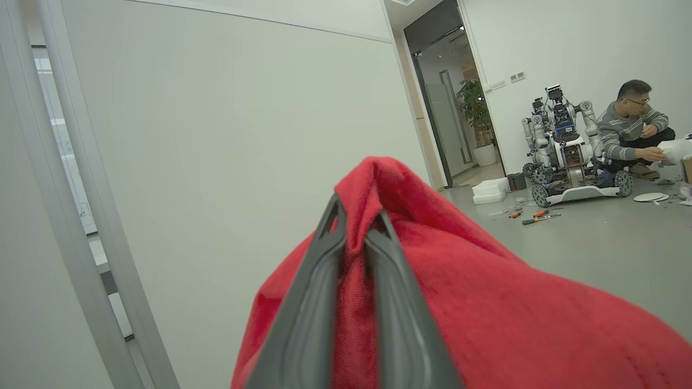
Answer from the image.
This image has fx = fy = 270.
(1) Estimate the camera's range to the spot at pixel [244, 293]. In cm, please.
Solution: 54.8
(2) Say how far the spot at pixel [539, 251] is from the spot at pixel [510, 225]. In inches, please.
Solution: 23.1
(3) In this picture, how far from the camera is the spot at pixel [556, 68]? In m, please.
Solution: 2.977
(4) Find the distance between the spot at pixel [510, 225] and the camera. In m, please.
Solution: 2.160
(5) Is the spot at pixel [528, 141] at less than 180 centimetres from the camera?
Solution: no
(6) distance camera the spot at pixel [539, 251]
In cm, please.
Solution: 160.3
